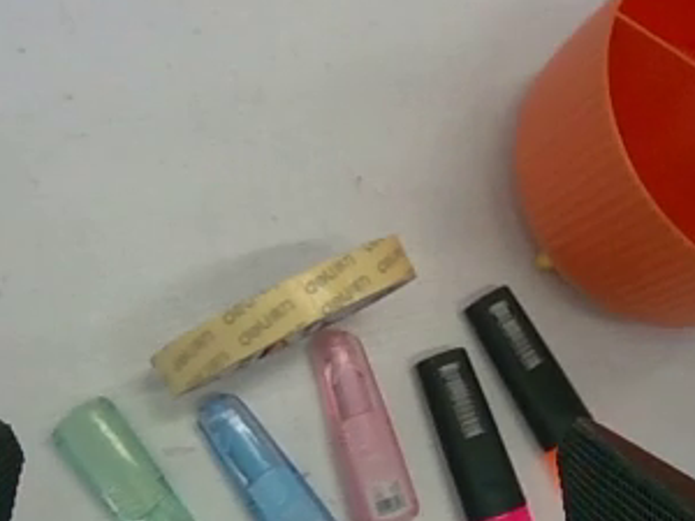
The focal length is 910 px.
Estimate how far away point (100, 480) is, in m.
0.349
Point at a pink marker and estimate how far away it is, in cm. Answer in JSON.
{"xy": [371, 464], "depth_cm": 37.5}
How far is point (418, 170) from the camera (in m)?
0.419
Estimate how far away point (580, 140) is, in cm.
34.4
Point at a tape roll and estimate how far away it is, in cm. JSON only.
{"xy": [346, 283], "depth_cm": 32.1}
